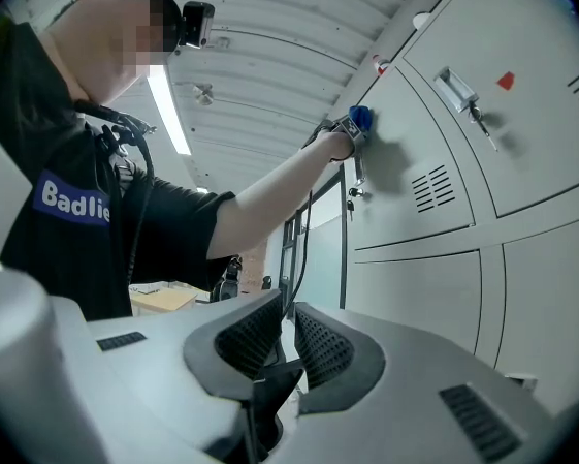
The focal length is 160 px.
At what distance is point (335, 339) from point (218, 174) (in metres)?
3.145

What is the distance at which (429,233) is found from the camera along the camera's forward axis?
19.1cm

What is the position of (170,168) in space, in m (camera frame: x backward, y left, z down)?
(-2.374, 2.244, -1.143)

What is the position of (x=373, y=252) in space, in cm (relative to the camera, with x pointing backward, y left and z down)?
(-30.8, -17.7, 4.6)

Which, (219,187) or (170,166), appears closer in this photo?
(170,166)

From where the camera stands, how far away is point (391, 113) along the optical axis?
10.23 inches

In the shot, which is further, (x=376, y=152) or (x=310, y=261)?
(x=310, y=261)

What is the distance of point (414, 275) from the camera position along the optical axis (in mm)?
209

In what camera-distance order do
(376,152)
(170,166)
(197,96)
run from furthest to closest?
(170,166) > (197,96) > (376,152)

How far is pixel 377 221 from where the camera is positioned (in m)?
0.307

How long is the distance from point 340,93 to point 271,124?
0.828 meters

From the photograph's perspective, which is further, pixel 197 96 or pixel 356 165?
pixel 197 96

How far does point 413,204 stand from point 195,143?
2.590 m

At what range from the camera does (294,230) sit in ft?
11.329

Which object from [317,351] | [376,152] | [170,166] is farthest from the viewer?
[170,166]

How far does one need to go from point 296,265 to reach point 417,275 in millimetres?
3000

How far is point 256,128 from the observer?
1629 mm

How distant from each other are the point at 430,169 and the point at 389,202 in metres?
0.101

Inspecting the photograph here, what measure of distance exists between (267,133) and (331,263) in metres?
1.807

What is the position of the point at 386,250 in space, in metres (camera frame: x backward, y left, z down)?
(-0.273, -0.187, 0.039)

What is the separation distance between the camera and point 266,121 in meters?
1.520

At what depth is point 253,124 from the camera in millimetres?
1571

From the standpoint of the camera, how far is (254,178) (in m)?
2.761
